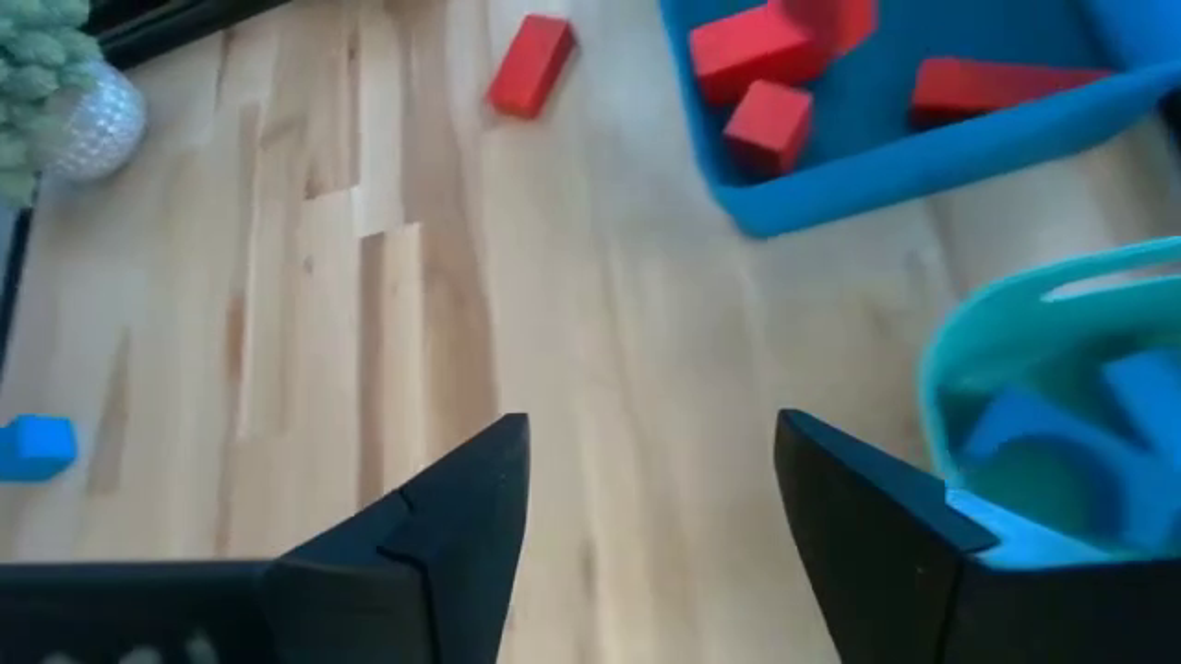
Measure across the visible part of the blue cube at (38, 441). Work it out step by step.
True size ~ 4.2 cm
Edges: (38, 415), (38, 480)
Size in pixels = 480 - 415 = 65 px
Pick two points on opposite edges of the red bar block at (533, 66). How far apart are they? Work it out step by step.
True size ~ 3.4 cm
Edges: (508, 53), (557, 78)
Size in pixels = sqrt((557 - 508)**2 + (78 - 53)**2) = 55 px
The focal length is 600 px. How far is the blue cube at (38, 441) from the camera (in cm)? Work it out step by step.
Depth = focal length * true size / size in pixels = 600 * 4.2 / 65 = 38.8 cm
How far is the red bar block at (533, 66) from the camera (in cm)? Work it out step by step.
Depth = focal length * true size / size in pixels = 600 * 3.4 / 55 = 37.1 cm
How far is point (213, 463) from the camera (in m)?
0.36
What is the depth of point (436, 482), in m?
0.08
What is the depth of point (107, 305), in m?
0.43
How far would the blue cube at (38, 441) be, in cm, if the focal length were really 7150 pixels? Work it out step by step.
Depth = focal length * true size / size in pixels = 7150 * 4.2 / 65 = 462.0 cm
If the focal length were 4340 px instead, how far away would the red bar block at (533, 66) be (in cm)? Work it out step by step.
Depth = focal length * true size / size in pixels = 4340 * 3.4 / 55 = 268.3 cm
